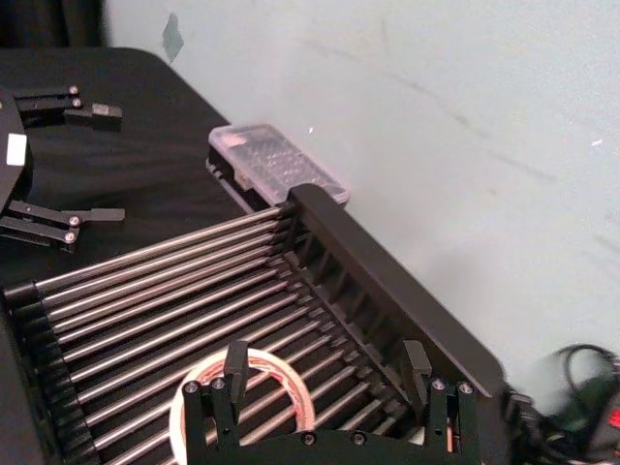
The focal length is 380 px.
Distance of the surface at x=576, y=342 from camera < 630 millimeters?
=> Yes
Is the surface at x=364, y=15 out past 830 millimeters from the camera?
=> No
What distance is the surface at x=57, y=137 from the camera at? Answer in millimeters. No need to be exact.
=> 445 millimeters
